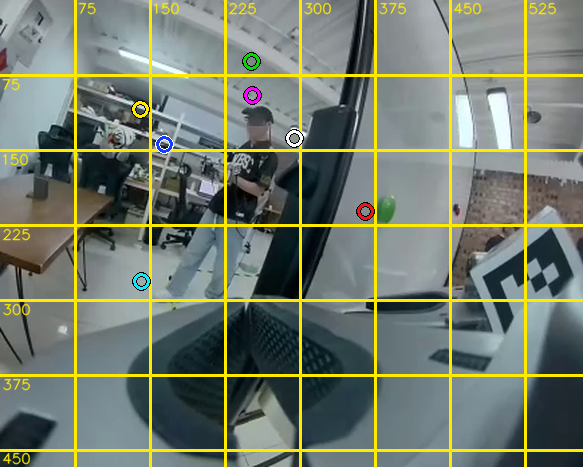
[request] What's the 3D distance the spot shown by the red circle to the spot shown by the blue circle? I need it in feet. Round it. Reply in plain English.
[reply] I'd say 13 feet.
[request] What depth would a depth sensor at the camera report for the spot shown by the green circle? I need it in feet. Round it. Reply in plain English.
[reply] Looks like 8 feet.
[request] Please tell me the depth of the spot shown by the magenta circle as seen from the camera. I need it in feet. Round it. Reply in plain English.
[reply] Approximately 12 feet.
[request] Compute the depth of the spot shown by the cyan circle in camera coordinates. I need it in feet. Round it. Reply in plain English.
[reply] I'd estimate 5 feet.
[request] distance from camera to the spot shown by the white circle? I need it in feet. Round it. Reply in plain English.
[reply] Maybe 15 feet.
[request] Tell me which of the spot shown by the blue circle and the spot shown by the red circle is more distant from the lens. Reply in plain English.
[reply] Farther: the spot shown by the blue circle
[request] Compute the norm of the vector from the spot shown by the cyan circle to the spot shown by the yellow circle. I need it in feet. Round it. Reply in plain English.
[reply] That's roughly 10 feet.
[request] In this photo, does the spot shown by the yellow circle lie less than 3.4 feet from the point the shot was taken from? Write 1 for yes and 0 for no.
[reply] 0
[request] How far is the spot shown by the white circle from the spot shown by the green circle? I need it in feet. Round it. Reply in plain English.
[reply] My estimate is 7 feet.
